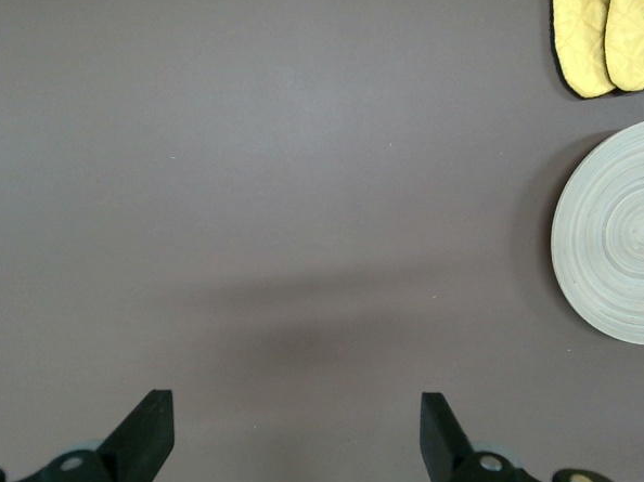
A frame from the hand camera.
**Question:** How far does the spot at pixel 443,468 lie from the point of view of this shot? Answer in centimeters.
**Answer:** 11.9 centimeters

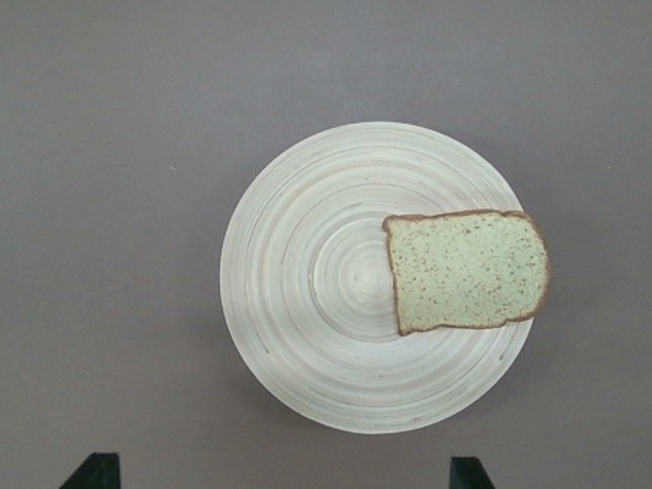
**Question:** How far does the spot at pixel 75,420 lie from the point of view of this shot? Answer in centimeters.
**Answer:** 58.8 centimeters

